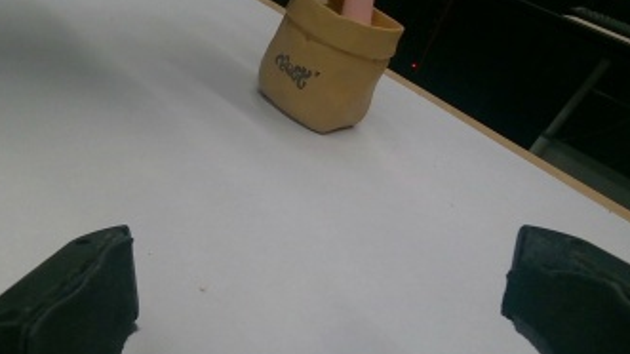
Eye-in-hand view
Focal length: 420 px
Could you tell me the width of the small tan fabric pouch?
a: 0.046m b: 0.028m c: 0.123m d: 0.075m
d: 0.075m
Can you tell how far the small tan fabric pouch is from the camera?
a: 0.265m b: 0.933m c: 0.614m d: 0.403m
a: 0.265m
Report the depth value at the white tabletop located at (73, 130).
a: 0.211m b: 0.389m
a: 0.211m
